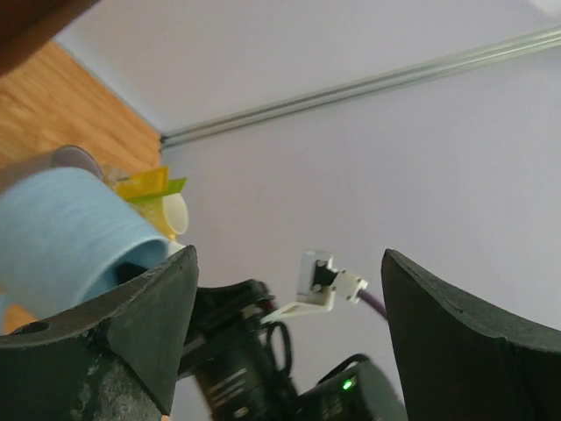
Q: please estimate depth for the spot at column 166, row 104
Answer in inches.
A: 32.8in
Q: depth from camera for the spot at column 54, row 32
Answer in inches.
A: 16.1in
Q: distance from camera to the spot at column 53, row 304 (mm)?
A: 227mm
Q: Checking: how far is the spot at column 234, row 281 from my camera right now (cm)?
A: 80.6cm
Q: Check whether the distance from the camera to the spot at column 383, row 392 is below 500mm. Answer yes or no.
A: yes
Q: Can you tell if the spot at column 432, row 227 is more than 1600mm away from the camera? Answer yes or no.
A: no
